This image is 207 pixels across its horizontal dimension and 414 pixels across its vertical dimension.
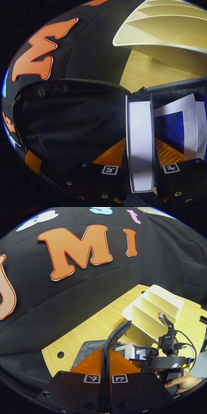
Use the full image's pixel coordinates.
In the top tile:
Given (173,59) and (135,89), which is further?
(135,89)

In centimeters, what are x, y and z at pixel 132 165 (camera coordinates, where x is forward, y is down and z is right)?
(8.5, 8.4, 2.6)

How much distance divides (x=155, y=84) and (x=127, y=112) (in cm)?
21.2

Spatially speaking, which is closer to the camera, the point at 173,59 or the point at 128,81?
the point at 173,59

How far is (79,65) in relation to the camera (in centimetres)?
40.1

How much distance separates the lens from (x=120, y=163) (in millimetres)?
72

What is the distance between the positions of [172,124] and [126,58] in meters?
0.48

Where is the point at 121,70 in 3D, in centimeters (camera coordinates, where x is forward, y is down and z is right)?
(48.7, -21.2, 8.8)

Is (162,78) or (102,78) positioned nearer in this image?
(162,78)

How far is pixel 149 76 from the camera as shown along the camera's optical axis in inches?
11.11

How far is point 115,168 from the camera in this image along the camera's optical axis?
6.1 cm

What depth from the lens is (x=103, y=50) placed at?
0.40m

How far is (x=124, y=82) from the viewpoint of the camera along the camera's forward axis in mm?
463

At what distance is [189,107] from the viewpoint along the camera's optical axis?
0.07 metres

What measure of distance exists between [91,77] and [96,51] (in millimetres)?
151

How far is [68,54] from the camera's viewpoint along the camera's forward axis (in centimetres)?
35.1

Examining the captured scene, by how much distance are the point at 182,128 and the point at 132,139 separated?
6.7cm
